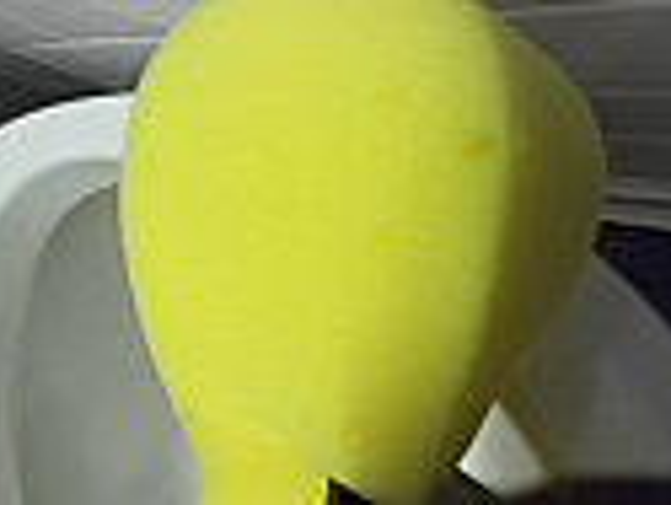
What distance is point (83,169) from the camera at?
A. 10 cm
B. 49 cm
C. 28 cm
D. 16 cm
C. 28 cm
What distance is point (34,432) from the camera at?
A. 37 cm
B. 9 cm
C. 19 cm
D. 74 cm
A. 37 cm
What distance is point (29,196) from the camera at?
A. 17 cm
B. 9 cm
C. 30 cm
C. 30 cm
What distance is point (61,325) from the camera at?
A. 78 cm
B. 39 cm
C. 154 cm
B. 39 cm
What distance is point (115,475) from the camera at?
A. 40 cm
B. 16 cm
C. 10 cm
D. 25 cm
A. 40 cm
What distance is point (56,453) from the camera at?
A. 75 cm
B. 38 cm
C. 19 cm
B. 38 cm
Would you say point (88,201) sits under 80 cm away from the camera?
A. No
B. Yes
B. Yes
